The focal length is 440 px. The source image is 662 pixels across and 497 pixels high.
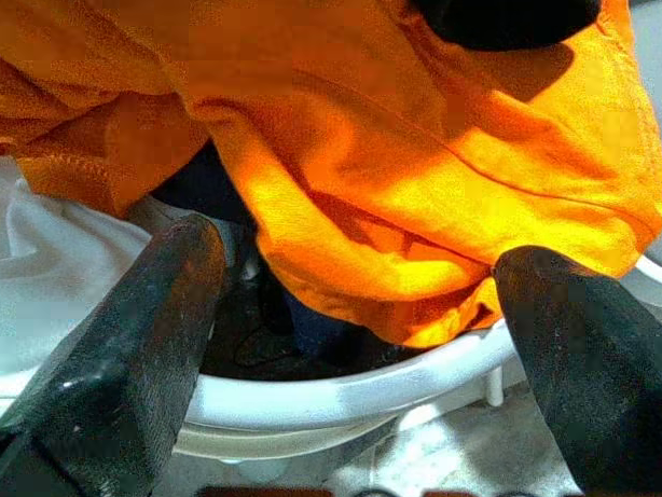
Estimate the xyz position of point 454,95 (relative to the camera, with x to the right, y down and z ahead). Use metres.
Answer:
(0.048, -0.059, 0.172)

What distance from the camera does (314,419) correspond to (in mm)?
147

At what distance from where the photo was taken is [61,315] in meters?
0.126

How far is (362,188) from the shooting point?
5.59 inches

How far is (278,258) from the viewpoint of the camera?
0.439 ft

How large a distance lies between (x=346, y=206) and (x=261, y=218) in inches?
1.15

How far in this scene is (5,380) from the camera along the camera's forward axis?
0.118m

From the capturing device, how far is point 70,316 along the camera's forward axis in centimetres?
13.0

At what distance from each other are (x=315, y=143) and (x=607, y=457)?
0.350 ft

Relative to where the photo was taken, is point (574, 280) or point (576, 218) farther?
point (576, 218)

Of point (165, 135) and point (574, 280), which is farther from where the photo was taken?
point (165, 135)

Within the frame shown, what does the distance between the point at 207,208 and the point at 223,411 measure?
8.0cm

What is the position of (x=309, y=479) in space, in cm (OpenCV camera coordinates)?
(-3.1, 34.0, 65.0)

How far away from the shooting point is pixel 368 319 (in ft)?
0.544

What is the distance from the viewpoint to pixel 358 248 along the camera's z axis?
5.67 inches

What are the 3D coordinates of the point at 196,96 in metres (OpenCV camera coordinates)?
(-0.039, -0.045, 0.129)

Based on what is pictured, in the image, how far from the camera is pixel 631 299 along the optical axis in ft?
0.239

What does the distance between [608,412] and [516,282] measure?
0.111ft

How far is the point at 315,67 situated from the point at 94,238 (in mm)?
96

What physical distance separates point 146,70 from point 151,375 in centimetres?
10.8

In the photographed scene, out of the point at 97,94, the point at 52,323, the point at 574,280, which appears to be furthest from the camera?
the point at 97,94

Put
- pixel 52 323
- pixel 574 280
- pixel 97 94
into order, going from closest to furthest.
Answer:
pixel 574 280, pixel 52 323, pixel 97 94
